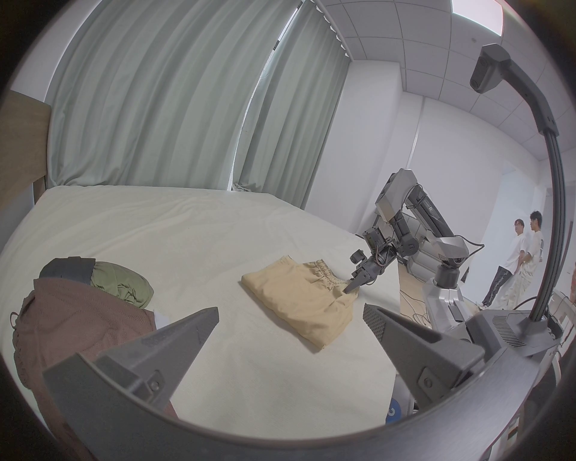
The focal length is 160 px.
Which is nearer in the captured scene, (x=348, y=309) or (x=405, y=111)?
(x=348, y=309)

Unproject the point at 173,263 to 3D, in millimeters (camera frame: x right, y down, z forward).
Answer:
(-293, 85, 339)

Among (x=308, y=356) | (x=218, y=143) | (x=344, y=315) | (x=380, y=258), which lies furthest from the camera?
(x=218, y=143)

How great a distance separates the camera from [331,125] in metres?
2.03

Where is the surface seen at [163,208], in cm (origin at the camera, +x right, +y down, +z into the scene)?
(-57.2, -10.1, 59.2)

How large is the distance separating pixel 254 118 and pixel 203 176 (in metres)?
0.68

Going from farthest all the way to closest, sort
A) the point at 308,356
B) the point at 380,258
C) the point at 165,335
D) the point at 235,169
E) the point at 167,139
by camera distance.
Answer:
the point at 235,169
the point at 167,139
the point at 380,258
the point at 308,356
the point at 165,335

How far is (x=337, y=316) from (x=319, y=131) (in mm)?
2261

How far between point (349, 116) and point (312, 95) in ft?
2.35

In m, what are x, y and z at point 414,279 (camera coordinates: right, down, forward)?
(1.822, 0.706, 1.797)

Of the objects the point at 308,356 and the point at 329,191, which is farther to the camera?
the point at 329,191

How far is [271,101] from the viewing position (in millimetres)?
1182

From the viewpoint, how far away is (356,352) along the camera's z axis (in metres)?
0.26

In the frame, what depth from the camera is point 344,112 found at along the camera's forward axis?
6.224ft

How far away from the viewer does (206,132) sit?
0.98 meters

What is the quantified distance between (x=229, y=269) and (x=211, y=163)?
3.632 feet

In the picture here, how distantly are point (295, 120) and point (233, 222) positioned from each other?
1521 mm

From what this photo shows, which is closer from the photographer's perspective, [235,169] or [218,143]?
[218,143]

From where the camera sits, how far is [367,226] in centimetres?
240.1

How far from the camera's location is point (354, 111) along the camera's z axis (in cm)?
182.7

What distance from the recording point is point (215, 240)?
1.675 feet

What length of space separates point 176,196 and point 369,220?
2549mm

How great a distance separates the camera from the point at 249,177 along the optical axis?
148.4 centimetres
